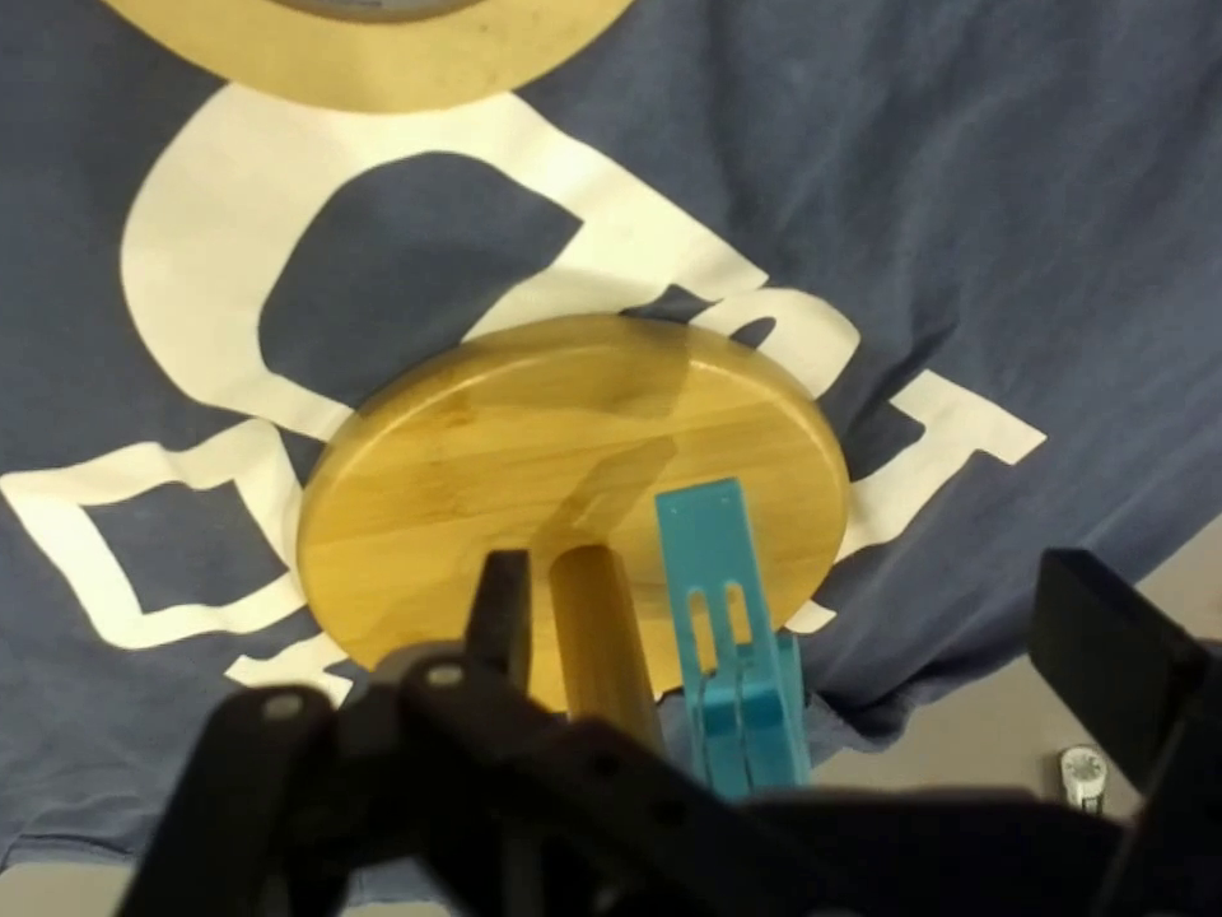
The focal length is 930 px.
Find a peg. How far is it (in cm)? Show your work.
Location: (708, 549)
Endpoints: (677, 647), (778, 632)
Span in the image = sqrt((778 - 677)**2 + (647 - 632)**2) = 102 px
Actual span ~ 2.4 cm
Depth = focal length * actual span / span in the image = 930 * 2.4 / 102 = 21.9 cm
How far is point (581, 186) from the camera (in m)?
0.204
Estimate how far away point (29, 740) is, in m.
0.313
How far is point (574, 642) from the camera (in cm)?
25.0
